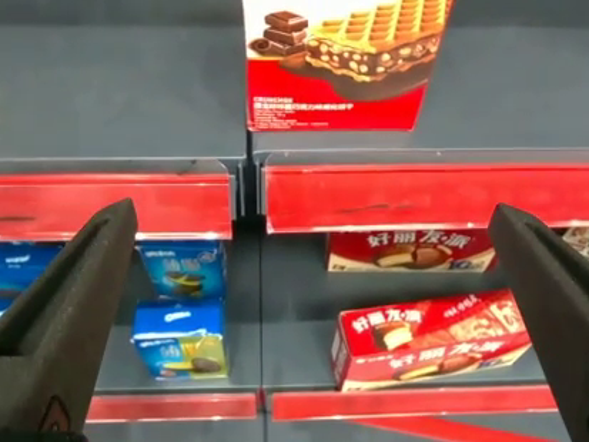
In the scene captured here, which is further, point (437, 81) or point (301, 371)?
point (301, 371)

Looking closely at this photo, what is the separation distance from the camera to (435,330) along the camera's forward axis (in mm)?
487

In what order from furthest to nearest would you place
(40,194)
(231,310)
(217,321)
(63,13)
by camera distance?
(231,310), (217,321), (63,13), (40,194)

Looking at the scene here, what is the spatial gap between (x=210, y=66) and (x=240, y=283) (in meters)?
0.363

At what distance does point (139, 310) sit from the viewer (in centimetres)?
47.0

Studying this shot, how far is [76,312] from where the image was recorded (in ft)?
0.280

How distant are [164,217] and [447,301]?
356mm

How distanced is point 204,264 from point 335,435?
0.423m

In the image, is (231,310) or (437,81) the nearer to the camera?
(437,81)

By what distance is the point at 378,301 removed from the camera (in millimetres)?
604

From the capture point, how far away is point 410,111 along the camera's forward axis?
254mm

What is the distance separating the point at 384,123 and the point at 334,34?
6.2 cm

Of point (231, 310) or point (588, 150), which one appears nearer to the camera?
point (588, 150)

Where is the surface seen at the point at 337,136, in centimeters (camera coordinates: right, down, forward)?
(2.3, -4.7, 25.9)

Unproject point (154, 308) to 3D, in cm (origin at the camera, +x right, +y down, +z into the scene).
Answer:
(-14.4, 9.0, 47.2)

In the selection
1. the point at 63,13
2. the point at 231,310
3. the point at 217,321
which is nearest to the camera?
the point at 63,13

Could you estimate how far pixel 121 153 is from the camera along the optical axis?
25.2 cm

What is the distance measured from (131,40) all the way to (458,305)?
1.329 ft

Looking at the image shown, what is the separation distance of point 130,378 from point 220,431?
25.2 centimetres

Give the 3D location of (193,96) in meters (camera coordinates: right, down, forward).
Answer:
(-0.062, -0.076, 0.282)

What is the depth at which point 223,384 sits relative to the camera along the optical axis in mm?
531

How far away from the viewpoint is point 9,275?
0.502m

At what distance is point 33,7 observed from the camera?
0.331 metres
